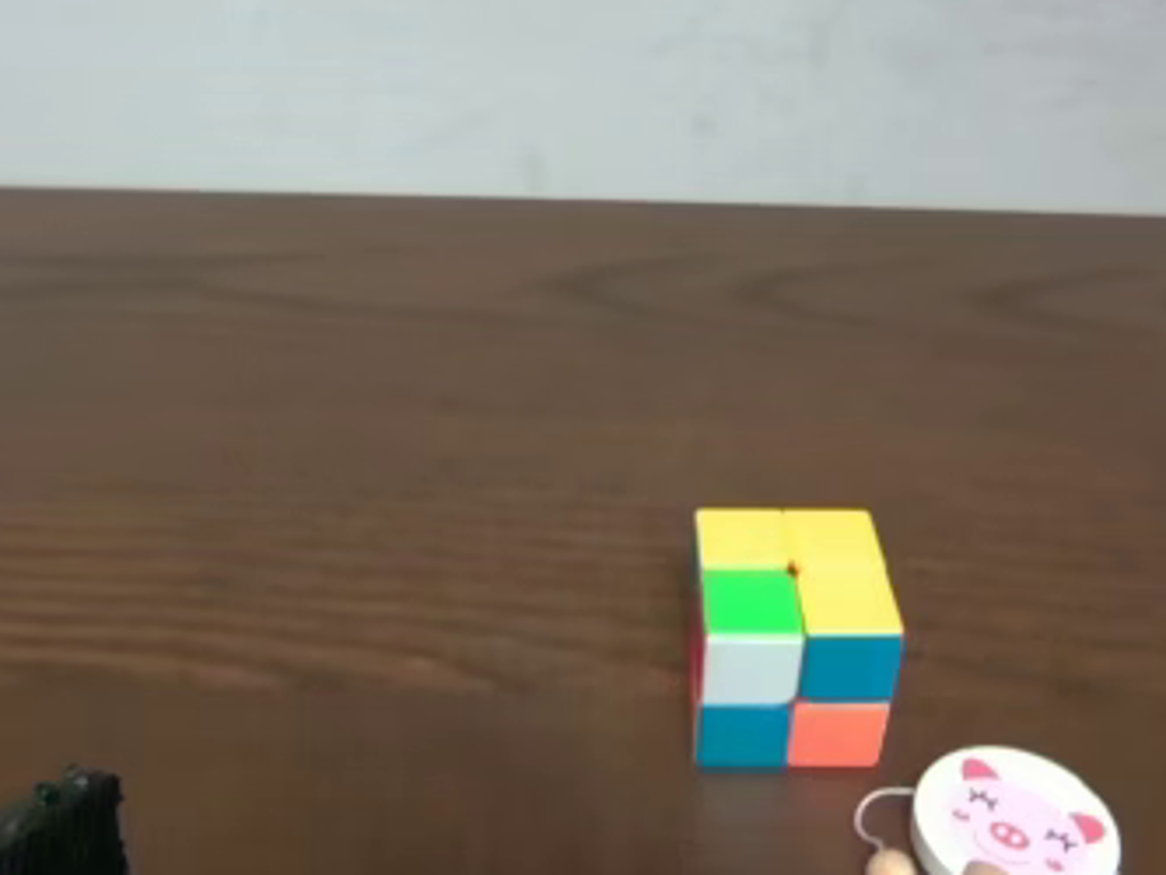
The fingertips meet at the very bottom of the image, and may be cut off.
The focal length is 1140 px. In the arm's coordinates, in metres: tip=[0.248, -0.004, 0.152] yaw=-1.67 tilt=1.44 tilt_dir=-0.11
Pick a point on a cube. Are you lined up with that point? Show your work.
Cube: pixel (793, 635)
Going straight down, the gripper lands: below the image
Gap right in the image ≈ 0.038 m
Gap up in the image ≈ 0.144 m
Image right, in the arm's axes = (cos(yaw), sin(yaw)) = (cos(-1.67), sin(-1.67)) = (-0.099, -0.995)
Image up, in the arm's axes = (-sin(yaw), cos(yaw)) = (0.995, -0.099)
Move = gap right * image right + gap up * image up = 0.038 * (-0.099, -0.995) + 0.144 * (0.995, -0.099) = (0.140, -0.052) m
Target = tip + move = (0.248, -0.004) + (0.140, -0.052) = (0.388, -0.056) m
Length of the move = sqrt(0.140^2 + (-0.052)^2) = 0.149 m
Lined up (within 0.02 m)? 0.149 >= 0.02, so no
